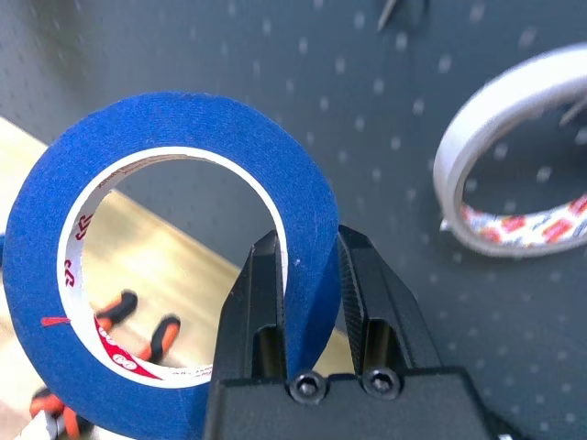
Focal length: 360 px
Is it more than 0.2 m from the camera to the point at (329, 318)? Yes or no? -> no
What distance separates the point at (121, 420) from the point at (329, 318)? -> around 0.078 m
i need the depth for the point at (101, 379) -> around 0.119 m
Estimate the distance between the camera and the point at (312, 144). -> around 0.280 m
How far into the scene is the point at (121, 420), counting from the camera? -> around 0.120 m
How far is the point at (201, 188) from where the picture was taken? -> around 0.356 m
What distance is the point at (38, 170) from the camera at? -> around 0.117 m
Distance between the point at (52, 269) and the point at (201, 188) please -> around 0.242 m
